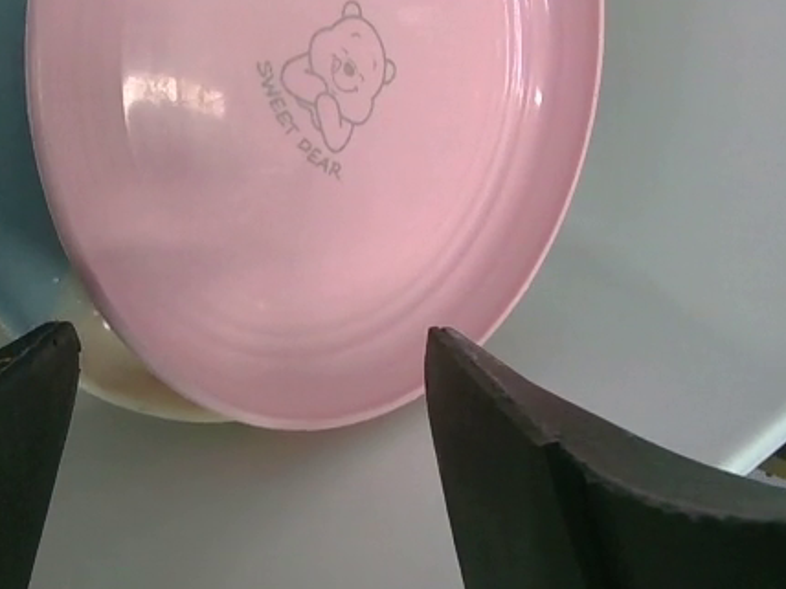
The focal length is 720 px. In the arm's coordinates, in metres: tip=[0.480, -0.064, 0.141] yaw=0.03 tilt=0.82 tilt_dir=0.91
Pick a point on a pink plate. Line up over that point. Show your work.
Pink plate: pixel (316, 13)
Going straight down, the gripper lands at: (154, 280)
Offset right in the image ≈ 0.053 m
Offset up in the image ≈ 0.067 m
Image right, in the arm's axes = (cos(yaw), sin(yaw)) = (cos(0.03), sin(0.03)) = (1.000, 0.030)
Image up, in the arm's axes = (-sin(yaw), cos(yaw)) = (-0.030, 1.000)
Move = offset right × image right + offset up × image up = 0.053 × (1.000, 0.030) + 0.067 × (-0.030, 1.000) = (0.051, 0.069) m
New position = tip + move = (0.480, -0.064) + (0.051, 0.069) = (0.531, 0.005) m
Length of the move = √(0.051² + 0.069²) = 0.086 m
Lined up already (within 0.02 m)? 0.086 ≥ 0.02, so no
